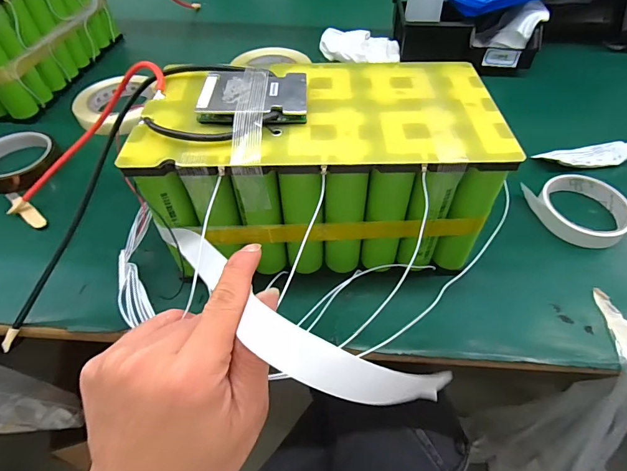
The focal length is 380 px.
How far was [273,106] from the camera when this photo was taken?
0.899 ft

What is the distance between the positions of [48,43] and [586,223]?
0.726m

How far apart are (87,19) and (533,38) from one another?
2.268 feet

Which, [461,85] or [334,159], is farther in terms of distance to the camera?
[461,85]

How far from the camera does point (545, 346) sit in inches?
12.53

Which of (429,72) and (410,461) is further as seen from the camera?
(410,461)

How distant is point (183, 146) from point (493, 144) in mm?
218

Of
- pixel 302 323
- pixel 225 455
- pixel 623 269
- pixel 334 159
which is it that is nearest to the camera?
pixel 225 455

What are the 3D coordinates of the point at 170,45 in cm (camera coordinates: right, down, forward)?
(-28.7, -38.4, 75.2)

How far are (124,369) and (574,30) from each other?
812 millimetres

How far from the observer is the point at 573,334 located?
1.061 ft

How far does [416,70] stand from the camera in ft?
1.078

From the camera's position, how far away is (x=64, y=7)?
0.549m

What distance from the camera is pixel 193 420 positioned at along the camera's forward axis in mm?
170

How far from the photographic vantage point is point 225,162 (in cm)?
25.6

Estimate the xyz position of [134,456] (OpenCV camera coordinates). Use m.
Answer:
(-0.076, 0.094, 0.175)

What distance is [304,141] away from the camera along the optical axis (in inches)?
10.61

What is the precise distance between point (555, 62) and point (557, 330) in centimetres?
50.4

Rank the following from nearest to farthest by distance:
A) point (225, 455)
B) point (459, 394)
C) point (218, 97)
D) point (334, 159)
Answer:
point (225, 455)
point (334, 159)
point (218, 97)
point (459, 394)

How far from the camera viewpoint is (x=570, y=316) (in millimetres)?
333

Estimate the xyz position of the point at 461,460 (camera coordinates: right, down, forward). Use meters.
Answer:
(0.152, 0.228, 0.403)

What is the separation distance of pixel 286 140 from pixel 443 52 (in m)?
0.419

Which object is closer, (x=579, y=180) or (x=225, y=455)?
(x=225, y=455)
